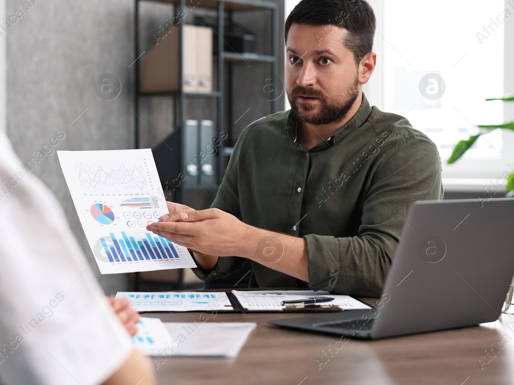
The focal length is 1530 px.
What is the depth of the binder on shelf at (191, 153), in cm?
741.7
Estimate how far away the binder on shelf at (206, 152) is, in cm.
753.7
